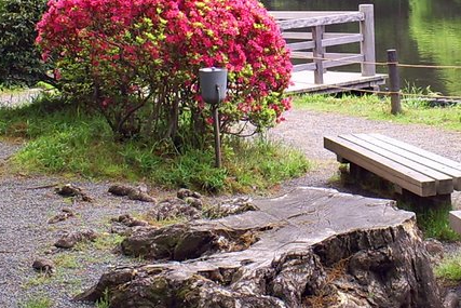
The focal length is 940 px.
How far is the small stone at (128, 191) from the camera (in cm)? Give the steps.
Opposite edges: (107, 190), (154, 198)
Actual size ≈ 30.4 cm
Size in the image = √((154 − 107)² + (198 − 190)²) = 48 px
Depth = focal length × actual size ÷ size in the image = 940 × 30.4 ÷ 48 = 595.3 cm
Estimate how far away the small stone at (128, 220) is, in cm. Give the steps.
Opposite edges: (113, 217), (147, 226)
Actual size ≈ 18.9 cm
Size in the image = √((147 − 113)² + (226 − 217)²) = 35 px
Depth = focal length × actual size ÷ size in the image = 940 × 18.9 ÷ 35 = 507.6 cm
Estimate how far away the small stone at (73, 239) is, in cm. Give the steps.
Opposite edges: (53, 245), (97, 233)
Actual size ≈ 23.3 cm
Size in the image = √((97 − 53)² + (245 − 233)²) = 46 px
Depth = focal length × actual size ÷ size in the image = 940 × 23.3 ÷ 46 = 476.1 cm
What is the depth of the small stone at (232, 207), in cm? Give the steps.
Opposite edges: (203, 213), (254, 203)
Actual size ≈ 27.2 cm
Size in the image = √((254 − 203)² + (213 − 203)²) = 52 px
Depth = focal length × actual size ÷ size in the image = 940 × 27.2 ÷ 52 = 491.7 cm
